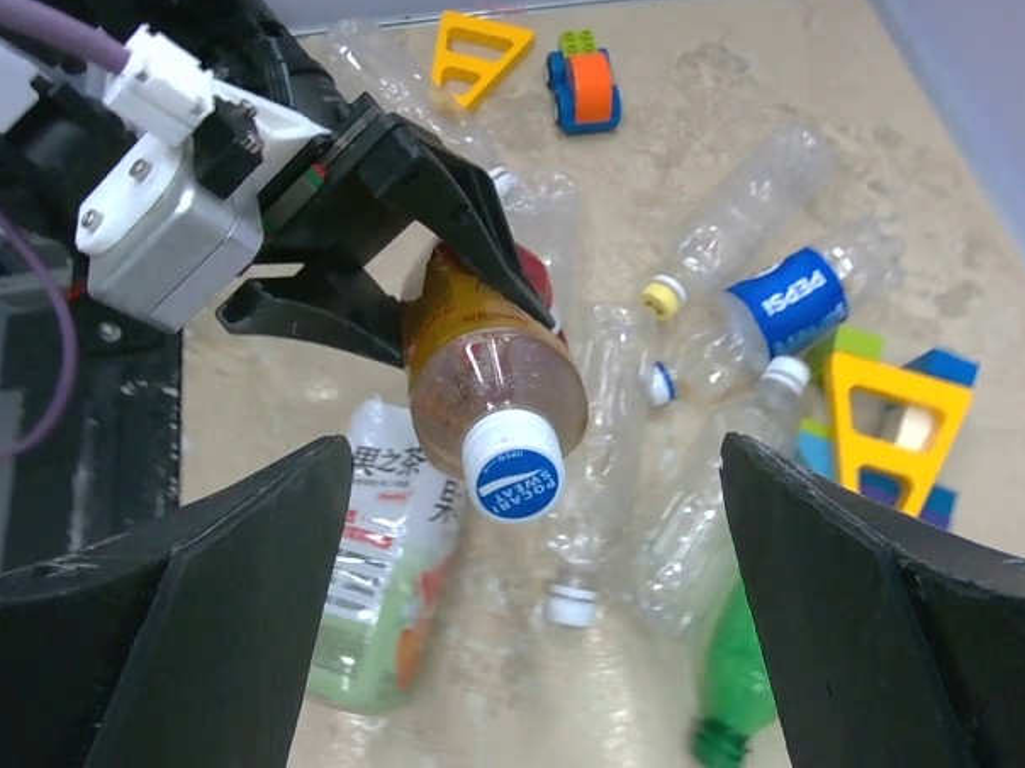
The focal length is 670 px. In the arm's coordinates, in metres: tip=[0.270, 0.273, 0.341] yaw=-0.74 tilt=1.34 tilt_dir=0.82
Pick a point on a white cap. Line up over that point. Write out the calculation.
White cap: pixel (515, 470)
Spot straight below the gripper: (525, 514)
Gap right in the image ≈ -0.004 m
Gap up in the image ≈ 0.010 m
Image right, in the arm's axes = (cos(yaw), sin(yaw)) = (cos(-0.74), sin(-0.74)) = (0.738, -0.674)
Image up, in the arm's axes = (-sin(yaw), cos(yaw)) = (0.674, 0.738)
Move = gap right * image right + gap up * image up = -0.004 * (0.738, -0.674) + 0.010 * (0.674, 0.738) = (0.004, 0.010) m
Target = tip + move = (0.270, 0.273) + (0.004, 0.010) = (0.274, 0.283) m
Distance to move = sqrt(0.004^2 + 0.010^2) = 0.011 m
Lined up to begin with (within 0.02 m)? 0.011 < 0.02, so yes
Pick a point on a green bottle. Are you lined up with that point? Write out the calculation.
Green bottle: pixel (737, 692)
Spot straight below the gripper: (525, 514)
Gap right in the image ≈ 0.132 m
Gap up in the image ≈ -0.045 m
Image right, in the arm's axes = (cos(yaw), sin(yaw)) = (cos(-0.74), sin(-0.74)) = (0.738, -0.674)
Image up, in the arm's axes = (-sin(yaw), cos(yaw)) = (0.674, 0.738)
Move = gap right * image right + gap up * image up = 0.132 * (0.738, -0.674) + (-0.045) * (0.674, 0.738) = (0.067, -0.122) m
Target = tip + move = (0.270, 0.273) + (0.067, -0.122) = (0.337, 0.151) m
Distance to move = sqrt(0.067^2 + (-0.122)^2) = 0.139 m
Lined up (within 0.02 m)? 0.139 >= 0.02, so no
